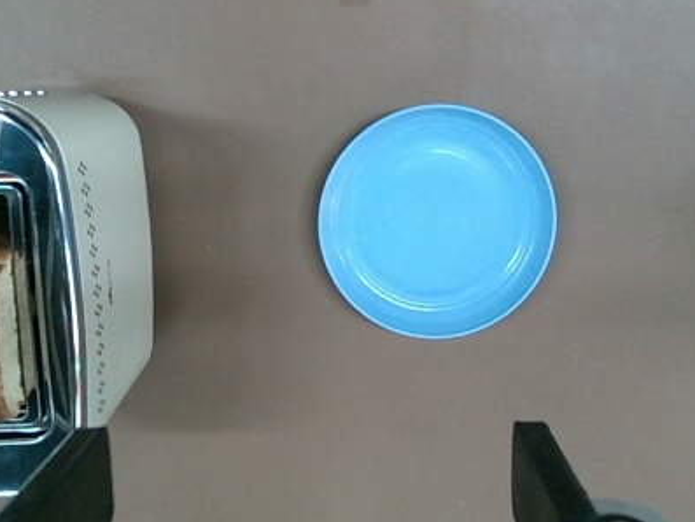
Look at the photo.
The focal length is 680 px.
**Question:** which way should the gripper go, right or left, to give the toaster more room?
(a) left (b) right
**Answer:** b

**Question:** which direction does the toaster need to be dragged to reach the blue plate @ (436, 221), right or left?
(a) right (b) left
**Answer:** a

